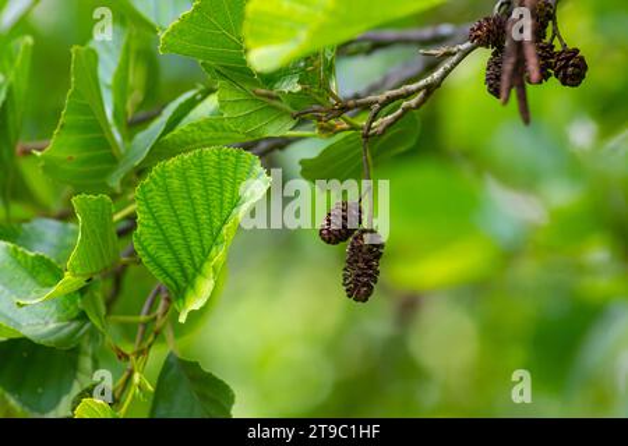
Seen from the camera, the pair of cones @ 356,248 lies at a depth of 17.9 inches.
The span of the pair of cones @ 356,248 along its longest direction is 1.1 inches.
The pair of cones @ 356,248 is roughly 0.6 inches across.
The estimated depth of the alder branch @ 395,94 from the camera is 17.6 inches.
